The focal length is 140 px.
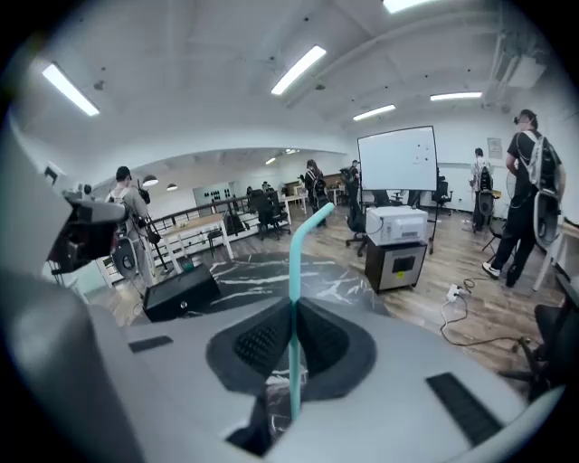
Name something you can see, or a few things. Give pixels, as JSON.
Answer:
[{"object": "thin teal bendy straw", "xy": [296, 263]}]

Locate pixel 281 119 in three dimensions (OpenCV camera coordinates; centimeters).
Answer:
(-34.9, -304.8, 316.1)

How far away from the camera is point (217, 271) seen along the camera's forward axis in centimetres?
54.2

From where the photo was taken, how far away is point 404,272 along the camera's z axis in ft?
3.182

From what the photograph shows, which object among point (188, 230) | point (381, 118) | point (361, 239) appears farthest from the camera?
point (381, 118)

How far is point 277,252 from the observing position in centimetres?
65.3

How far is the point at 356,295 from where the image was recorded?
32.8 cm

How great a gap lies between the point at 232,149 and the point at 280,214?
1.912 meters

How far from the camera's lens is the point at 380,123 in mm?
3403

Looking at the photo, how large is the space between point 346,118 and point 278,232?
181.70 inches

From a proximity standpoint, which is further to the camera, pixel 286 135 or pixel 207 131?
pixel 286 135

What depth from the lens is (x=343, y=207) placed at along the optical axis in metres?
5.249

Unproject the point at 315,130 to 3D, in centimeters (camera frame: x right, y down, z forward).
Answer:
(67.2, -320.0, 379.9)

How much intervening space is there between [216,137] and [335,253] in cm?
338.9

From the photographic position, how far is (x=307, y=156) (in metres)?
5.263

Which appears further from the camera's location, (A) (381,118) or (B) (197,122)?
(A) (381,118)

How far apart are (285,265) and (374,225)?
0.821 m

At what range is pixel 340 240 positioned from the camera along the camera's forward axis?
2.422m
